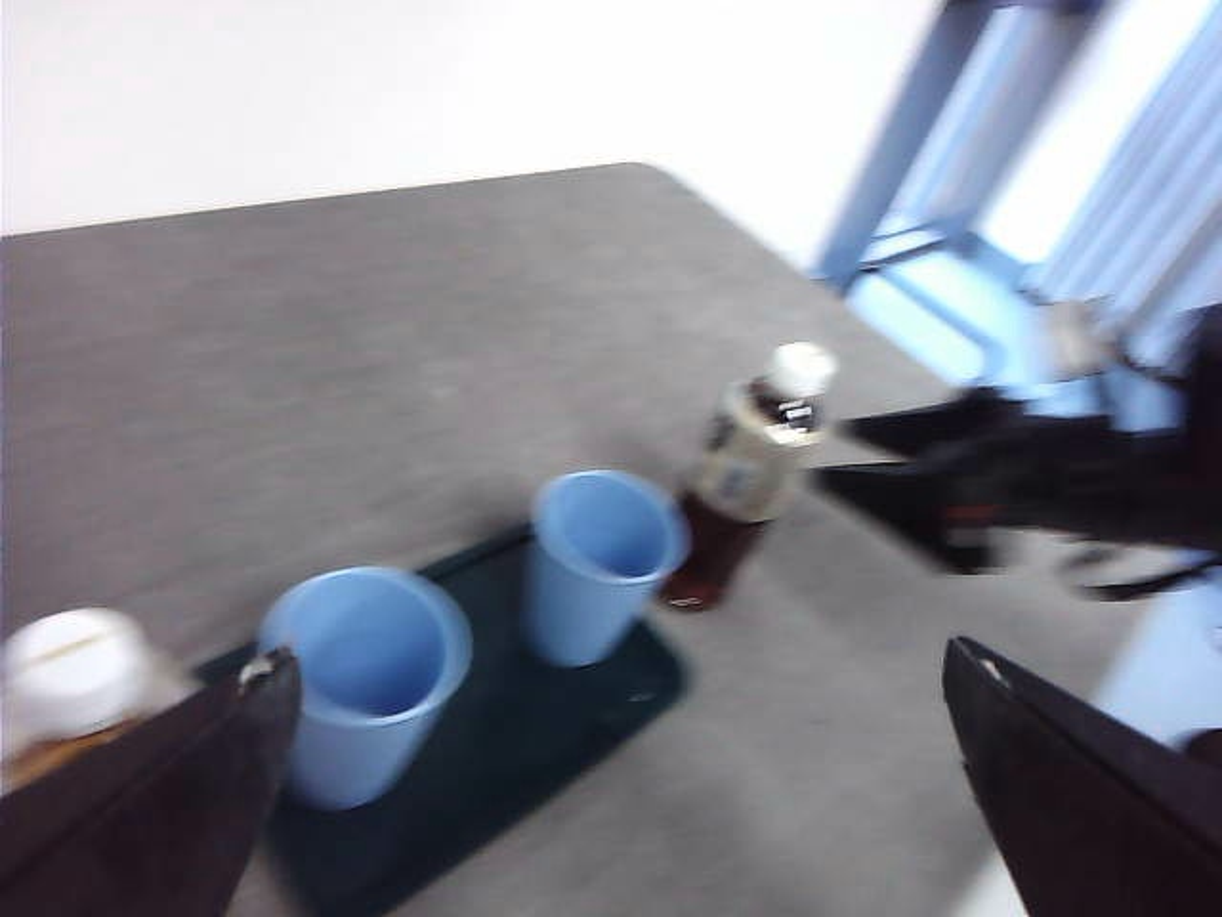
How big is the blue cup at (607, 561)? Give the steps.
True span ≈ 12.6 cm
Edges: (600, 660), (614, 470)
Span in pixels = √((614 - 600)² + (660 - 470)²) = 191 px
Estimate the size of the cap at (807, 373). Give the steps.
True span ≈ 3.8 cm
Edges: (772, 356), (828, 384)
Span in pixels = √((828 - 772)² + (384 - 356)²) = 63 px
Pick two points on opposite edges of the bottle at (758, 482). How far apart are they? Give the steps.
True span ≈ 6.2 cm
Edges: (703, 458), (791, 496)
Span in pixels = √((791 - 703)² + (496 - 458)²) = 96 px
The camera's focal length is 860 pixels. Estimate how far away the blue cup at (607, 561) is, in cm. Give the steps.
Distance from the camera = focal length · true span / span in pixels = 860 · 12.6 / 191 = 56.7 cm
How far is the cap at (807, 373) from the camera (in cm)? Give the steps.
Distance from the camera = focal length · true span / span in pixels = 860 · 3.8 / 63 = 51.9 cm
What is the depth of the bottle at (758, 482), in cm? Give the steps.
Distance from the camera = focal length · true span / span in pixels = 860 · 6.2 / 96 = 55.5 cm
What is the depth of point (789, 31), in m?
1.258
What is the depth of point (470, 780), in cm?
48.5
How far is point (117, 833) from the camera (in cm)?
8.5
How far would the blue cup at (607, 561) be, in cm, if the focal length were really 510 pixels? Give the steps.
Distance from the camera = focal length · true span / span in pixels = 510 · 12.6 / 191 = 33.6 cm
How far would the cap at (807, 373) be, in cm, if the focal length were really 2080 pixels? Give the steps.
Distance from the camera = focal length · true span / span in pixels = 2080 · 3.8 / 63 = 125.5 cm
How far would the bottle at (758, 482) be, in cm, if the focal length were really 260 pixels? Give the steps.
Distance from the camera = focal length · true span / span in pixels = 260 · 6.2 / 96 = 16.8 cm
